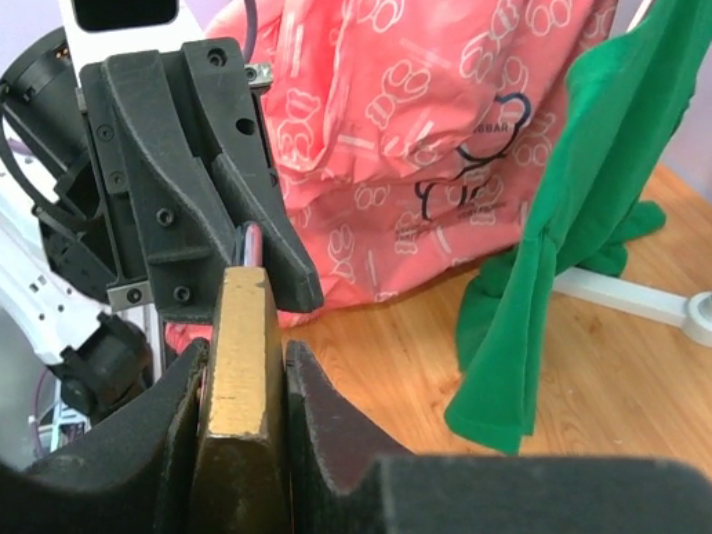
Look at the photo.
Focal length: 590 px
The range from the camera to the spot at (345, 58) is nineteen inches.
The range from the camera to the spot at (358, 200) is twenty-five inches.
The range from the camera to the spot at (468, 124) is twenty-two inches.
